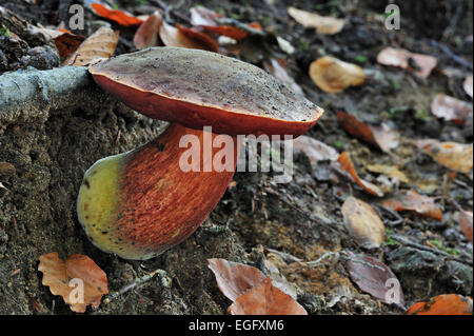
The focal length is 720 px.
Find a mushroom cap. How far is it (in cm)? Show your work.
Pixel: (205, 92)
Edge pixels: (90, 66), (319, 117)
Size in the image = √((319 − 90)² + (117 − 66)²) = 235 px
Actual size ≈ 11.8 cm
Distance from the camera = focal length × actual size / size in the image = 720 × 11.8 / 235 = 36.2 cm
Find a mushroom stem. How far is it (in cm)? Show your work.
Pixel: (155, 191)
Edge pixels: (87, 233), (237, 142)
Size in the image = √((237 − 87)² + (233 − 142)²) = 175 px
Actual size ≈ 9.8 cm
Distance from the camera = focal length × actual size / size in the image = 720 × 9.8 / 175 = 40.3 cm
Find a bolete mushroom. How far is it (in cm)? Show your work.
Pixel: (153, 170)
Edge pixels: (94, 243), (250, 64)
Size in the image = √((250 − 94)² + (243 − 64)²) = 237 px
Actual size ≈ 12.9 cm
Distance from the camera = focal length × actual size / size in the image = 720 × 12.9 / 237 = 39.2 cm
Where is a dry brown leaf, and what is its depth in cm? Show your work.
Pixel: (265, 302)
Edge pixels: (232, 303), (303, 308)
Size in the image = √((303 − 232)² + (308 − 303)²) = 71 px
Actual size ≈ 4.0 cm
Distance from the camera = focal length × actual size / size in the image = 720 × 4.0 / 71 = 40.6 cm
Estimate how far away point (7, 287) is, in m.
0.367
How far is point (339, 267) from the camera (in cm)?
50.0
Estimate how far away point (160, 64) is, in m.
0.369
